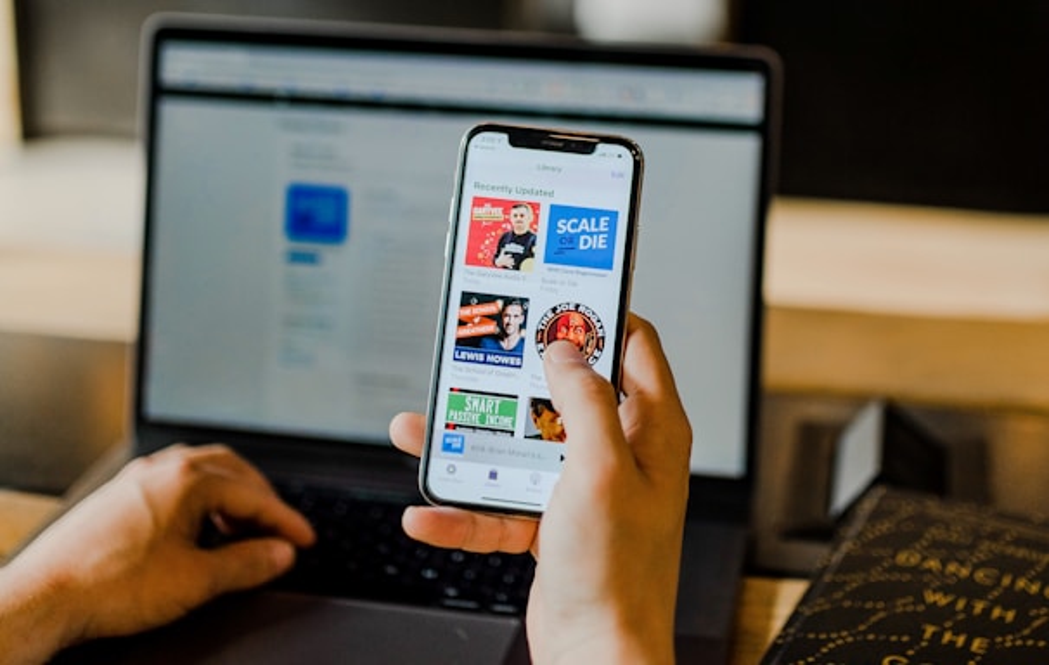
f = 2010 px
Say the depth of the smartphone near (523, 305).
Estimated at 0.751 metres.

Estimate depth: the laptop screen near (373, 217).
It's roughly 0.968 metres from the lens.

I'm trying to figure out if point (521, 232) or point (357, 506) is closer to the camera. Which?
Point (521, 232) is nearer.

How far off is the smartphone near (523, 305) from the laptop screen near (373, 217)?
Roughly 0.233 metres in a straight line.

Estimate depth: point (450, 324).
I'd say 0.757 metres.

